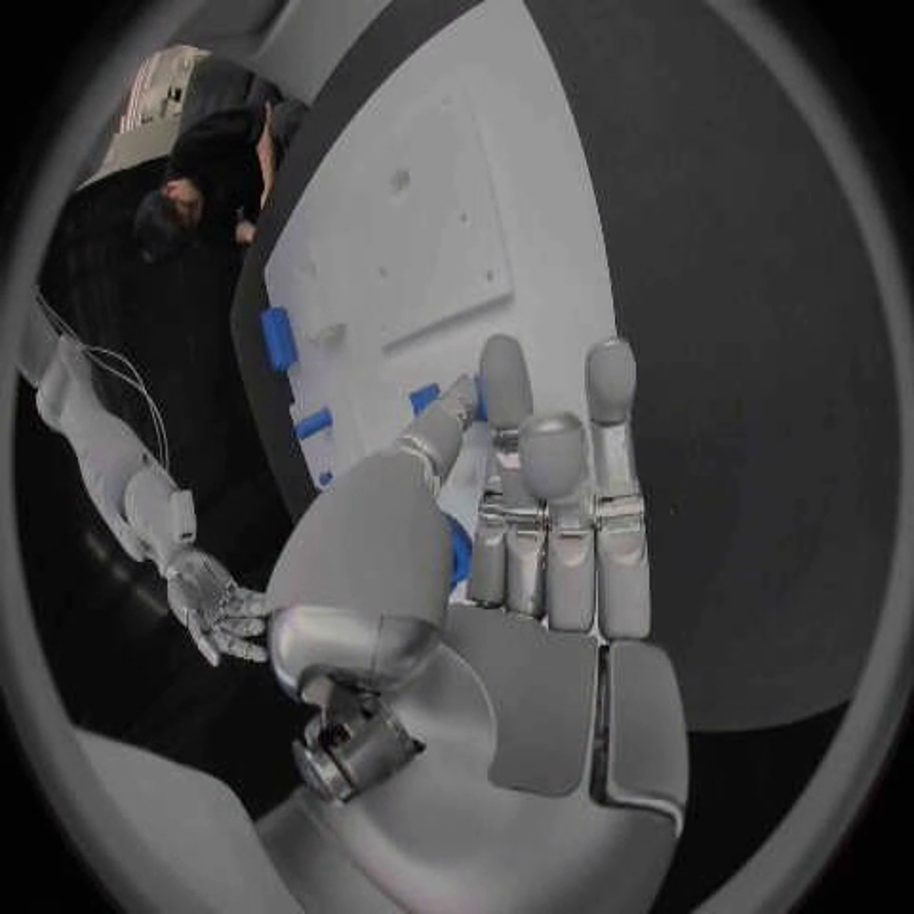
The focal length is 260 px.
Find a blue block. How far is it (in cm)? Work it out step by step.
Position in the image: (275, 322)
Endpoints: (271, 308), (287, 371)
Size in pixels = √((287 − 271)² + (371 − 308)²) = 65 px
Physical size ≈ 6.7 cm
Depth = focal length × physical size ÷ size in pixels = 260 × 6.7 ÷ 65 = 26.8 cm
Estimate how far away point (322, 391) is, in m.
0.265
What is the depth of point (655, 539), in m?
0.130
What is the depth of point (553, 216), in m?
0.102
